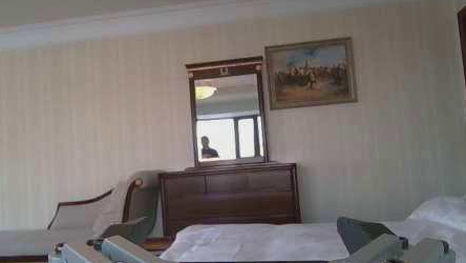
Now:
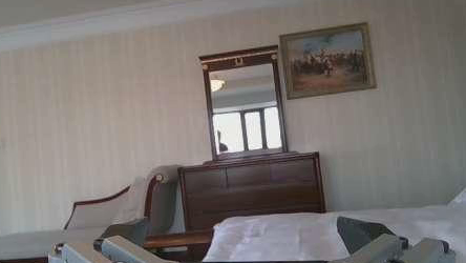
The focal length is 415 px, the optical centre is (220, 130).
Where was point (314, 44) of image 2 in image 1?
[298, 57]
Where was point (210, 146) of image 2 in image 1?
[192, 153]
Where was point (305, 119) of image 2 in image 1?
[287, 130]
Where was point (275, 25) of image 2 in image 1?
[261, 37]
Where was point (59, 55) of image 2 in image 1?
[50, 58]
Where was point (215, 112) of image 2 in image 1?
[199, 119]
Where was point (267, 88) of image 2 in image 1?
[250, 98]
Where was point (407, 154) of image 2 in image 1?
[385, 168]
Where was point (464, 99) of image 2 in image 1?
[443, 116]
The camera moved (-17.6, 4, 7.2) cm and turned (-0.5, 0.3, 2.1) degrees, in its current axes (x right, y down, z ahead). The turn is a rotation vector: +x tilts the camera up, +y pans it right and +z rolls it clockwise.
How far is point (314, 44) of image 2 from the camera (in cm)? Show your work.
Match in image 1: (298, 57)
Lens distortion: small
Corrected for the turn = (298, 57) rotated by (0.5, -0.3, -2.1) degrees = (293, 51)
Parallax in x = 293 - 314 = -21 px
Pixels from centre = 293 - 220 = 73 px
Depth = (focal length × move right - pixels from centre × move ahead) / parallax = (415 × (-17.6) - 73 × 7.2) / (-21) = (-7304 - 525.6) / (-21) = -7829.6 / (-21) = 372.8 cm
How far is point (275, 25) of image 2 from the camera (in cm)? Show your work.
Match in image 1: (261, 37)
Lens distortion: small
Corrected for the turn = (261, 37) rotated by (0.5, -0.3, -2.1) degrees = (255, 32)
Parallax in x = 255 - 275 = -20 px
Pixels from centre = 255 - 220 = 35 px
Depth = (focal length × move right - pixels from centre × move ahead) / parallax = (415 × (-17.6) - 35 × 7.2) / (-20) = (-7304 - 252) / (-20) = -7556 / (-20) = 377.8 cm
